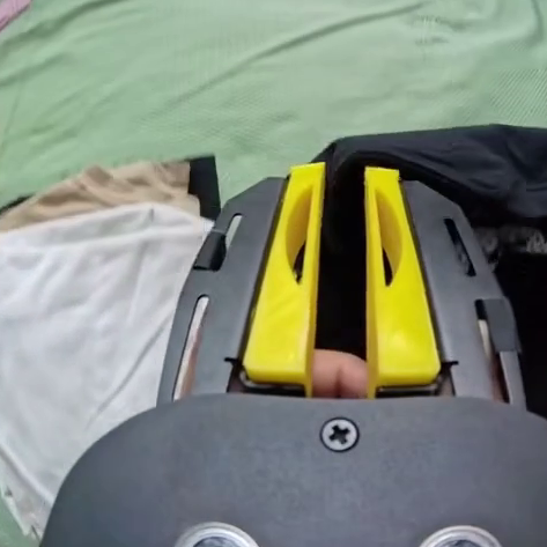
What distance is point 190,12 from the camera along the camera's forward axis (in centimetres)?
42.7

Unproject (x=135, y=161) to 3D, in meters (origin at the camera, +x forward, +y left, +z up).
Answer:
(0.372, 0.174, 0.127)

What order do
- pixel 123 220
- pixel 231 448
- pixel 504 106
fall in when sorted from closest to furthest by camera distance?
pixel 231 448 → pixel 123 220 → pixel 504 106

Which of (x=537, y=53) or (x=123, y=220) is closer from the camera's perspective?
(x=123, y=220)

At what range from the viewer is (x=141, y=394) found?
0.868ft

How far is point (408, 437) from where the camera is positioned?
5.2cm

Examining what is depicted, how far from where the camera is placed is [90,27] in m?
0.433

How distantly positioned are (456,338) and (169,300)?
0.811 ft

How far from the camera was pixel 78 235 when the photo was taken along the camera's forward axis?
0.275 meters

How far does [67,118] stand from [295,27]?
1.252ft

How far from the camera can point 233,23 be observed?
41.6 cm

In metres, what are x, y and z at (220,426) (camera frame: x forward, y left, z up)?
(0.059, 0.011, -0.029)

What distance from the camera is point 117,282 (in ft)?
0.902

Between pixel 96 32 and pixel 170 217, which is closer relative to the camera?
pixel 170 217

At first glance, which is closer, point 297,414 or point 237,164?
point 297,414

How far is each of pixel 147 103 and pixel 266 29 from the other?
0.717ft

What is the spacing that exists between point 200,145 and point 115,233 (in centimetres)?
16.2

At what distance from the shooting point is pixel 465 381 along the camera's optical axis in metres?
0.062

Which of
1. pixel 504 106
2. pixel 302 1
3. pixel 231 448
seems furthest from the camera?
pixel 302 1

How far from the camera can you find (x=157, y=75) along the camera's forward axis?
399mm

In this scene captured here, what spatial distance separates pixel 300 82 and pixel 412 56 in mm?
198

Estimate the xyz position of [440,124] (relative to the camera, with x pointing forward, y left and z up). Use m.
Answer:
(0.368, -0.225, 0.198)

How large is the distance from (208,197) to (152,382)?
186 mm
